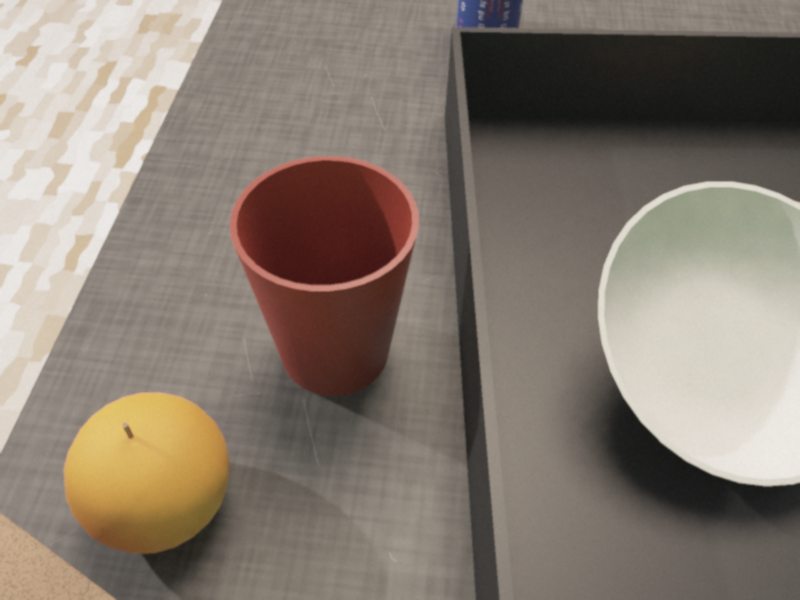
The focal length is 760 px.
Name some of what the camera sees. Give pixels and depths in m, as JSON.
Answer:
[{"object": "cup", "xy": [327, 246], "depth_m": 0.420}]

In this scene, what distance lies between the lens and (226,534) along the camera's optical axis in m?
0.371

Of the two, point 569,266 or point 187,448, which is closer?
point 187,448

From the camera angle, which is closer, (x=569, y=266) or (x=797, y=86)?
(x=569, y=266)

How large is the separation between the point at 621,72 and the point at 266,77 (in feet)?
0.892

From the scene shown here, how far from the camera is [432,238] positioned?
1.632 ft

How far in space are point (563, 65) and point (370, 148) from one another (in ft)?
0.488

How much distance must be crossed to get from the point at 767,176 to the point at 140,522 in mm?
466

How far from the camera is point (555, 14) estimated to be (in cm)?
67.0

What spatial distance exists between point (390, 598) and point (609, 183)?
0.320 metres

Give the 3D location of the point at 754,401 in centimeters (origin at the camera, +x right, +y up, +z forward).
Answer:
(19.1, -5.5, 40.9)

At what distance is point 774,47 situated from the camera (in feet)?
1.726

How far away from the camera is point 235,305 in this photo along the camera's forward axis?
459 mm

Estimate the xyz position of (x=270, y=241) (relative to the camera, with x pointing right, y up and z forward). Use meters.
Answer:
(-0.067, 0.030, 0.395)

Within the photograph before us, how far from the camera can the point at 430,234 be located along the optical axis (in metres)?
0.500

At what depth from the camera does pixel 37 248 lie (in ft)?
5.075

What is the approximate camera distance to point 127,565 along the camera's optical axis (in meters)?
0.361
